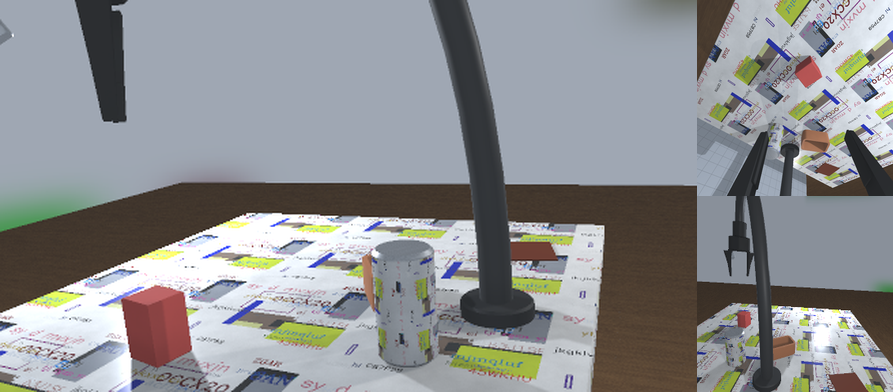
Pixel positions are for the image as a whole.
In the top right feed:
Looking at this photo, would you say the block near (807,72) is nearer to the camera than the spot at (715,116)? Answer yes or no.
Yes

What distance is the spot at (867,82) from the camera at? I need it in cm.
About 37.1 centimeters

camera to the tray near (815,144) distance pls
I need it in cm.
About 51.3 centimeters

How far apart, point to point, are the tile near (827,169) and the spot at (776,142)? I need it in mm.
About 414 millimeters

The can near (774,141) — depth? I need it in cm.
About 40.7 centimeters

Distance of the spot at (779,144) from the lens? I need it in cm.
About 41.1 centimeters

